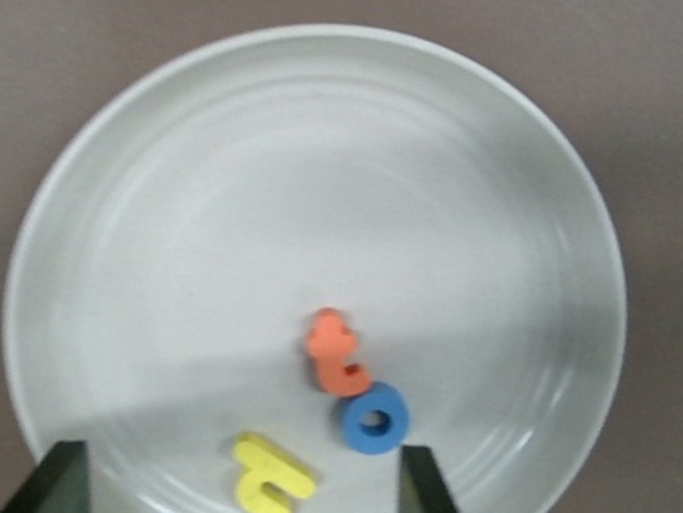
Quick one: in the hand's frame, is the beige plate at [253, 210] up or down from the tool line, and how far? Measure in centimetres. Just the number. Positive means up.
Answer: 5.9
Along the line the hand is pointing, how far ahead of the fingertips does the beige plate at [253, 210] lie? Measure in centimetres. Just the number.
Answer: 6.8
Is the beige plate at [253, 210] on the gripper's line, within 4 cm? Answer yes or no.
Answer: no
